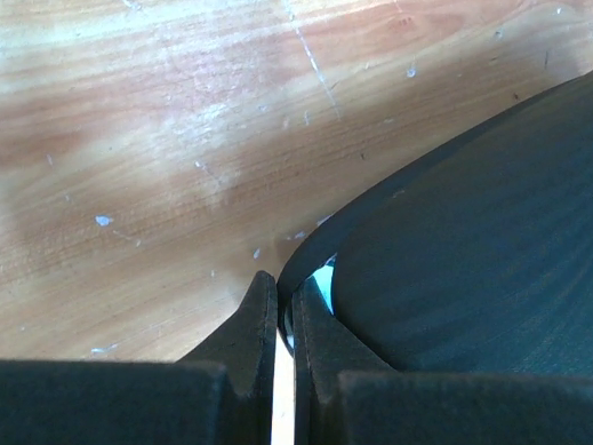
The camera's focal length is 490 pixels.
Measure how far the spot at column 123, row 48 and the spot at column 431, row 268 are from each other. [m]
0.088 metres
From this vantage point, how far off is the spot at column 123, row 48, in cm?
11.7 centimetres
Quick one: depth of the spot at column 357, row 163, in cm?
16.1 centimetres
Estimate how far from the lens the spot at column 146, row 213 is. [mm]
134 millimetres
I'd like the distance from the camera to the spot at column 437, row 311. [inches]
4.0 inches
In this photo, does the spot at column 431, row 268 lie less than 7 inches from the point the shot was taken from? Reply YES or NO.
YES
